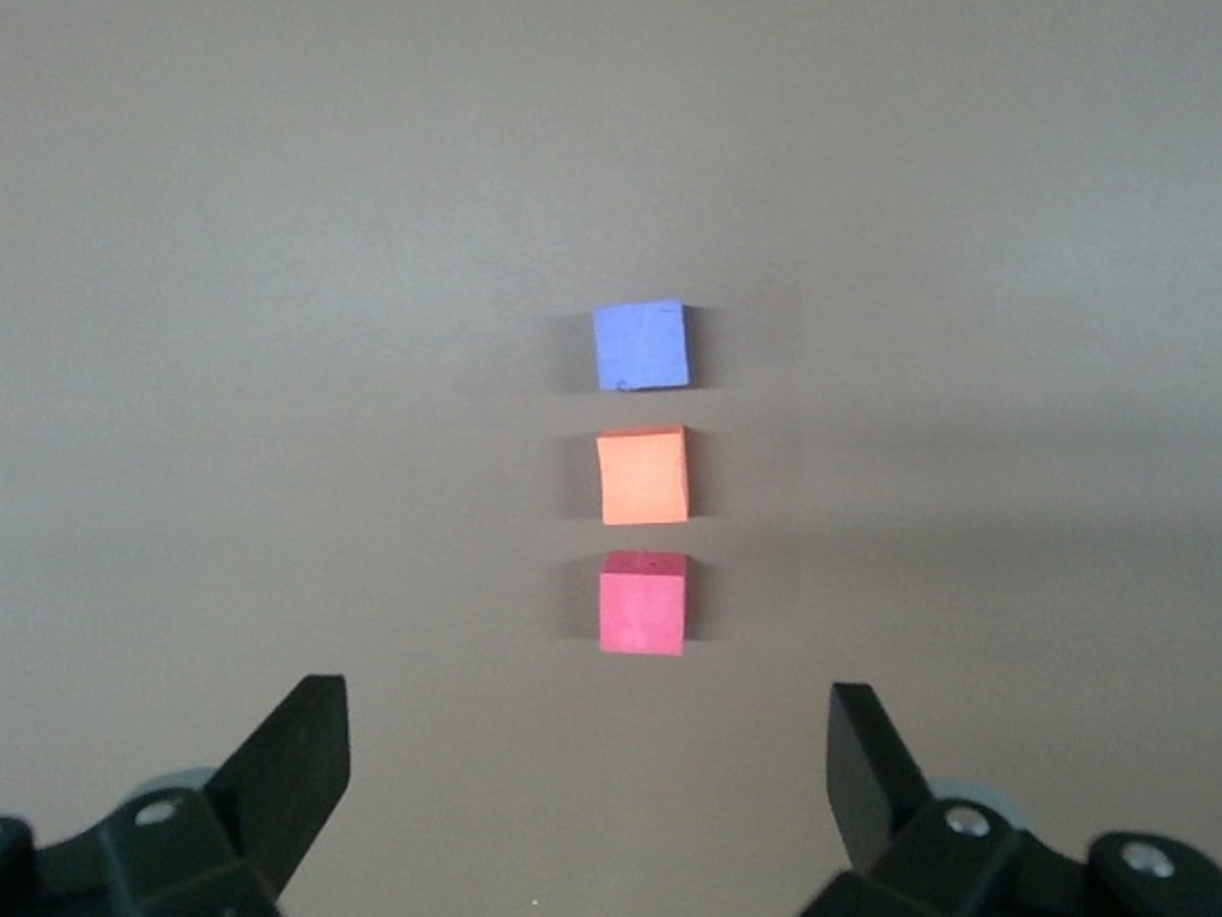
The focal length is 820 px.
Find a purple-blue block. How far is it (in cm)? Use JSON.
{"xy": [641, 338], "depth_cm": 56.6}
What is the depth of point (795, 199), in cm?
60.3
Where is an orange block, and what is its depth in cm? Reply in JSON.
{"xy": [645, 485], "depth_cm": 57.6}
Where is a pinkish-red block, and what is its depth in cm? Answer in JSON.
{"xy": [641, 580], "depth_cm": 58.2}
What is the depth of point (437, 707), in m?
0.664
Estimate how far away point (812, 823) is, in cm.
64.8
